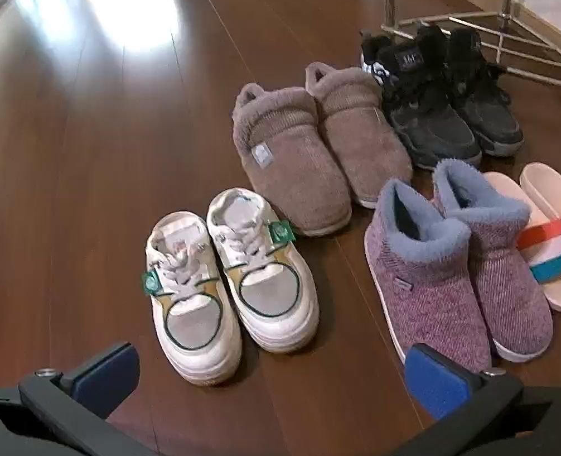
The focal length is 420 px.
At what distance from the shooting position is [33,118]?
91.0 cm

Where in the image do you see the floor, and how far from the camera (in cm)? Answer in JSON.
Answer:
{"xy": [51, 176], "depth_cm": 74.7}

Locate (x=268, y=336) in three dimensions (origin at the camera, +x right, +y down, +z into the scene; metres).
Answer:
(-0.013, 0.117, 0.442)

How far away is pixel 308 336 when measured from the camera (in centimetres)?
45.2

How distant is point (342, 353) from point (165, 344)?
7.95 inches

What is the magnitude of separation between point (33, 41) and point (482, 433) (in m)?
1.780

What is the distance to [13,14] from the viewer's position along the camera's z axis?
1771 mm

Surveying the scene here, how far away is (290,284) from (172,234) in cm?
18.5

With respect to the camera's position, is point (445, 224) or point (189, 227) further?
point (189, 227)

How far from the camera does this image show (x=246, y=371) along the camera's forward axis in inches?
18.43

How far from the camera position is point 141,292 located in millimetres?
557

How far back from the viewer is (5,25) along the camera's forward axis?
1.657 meters

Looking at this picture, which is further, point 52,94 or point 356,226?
point 52,94

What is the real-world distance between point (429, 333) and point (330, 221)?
0.662 ft

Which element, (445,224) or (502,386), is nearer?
(502,386)

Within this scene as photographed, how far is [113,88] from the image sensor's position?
90.6 cm

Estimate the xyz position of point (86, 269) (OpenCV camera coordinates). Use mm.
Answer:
(-297, 61, 593)

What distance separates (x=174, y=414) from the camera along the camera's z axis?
446mm
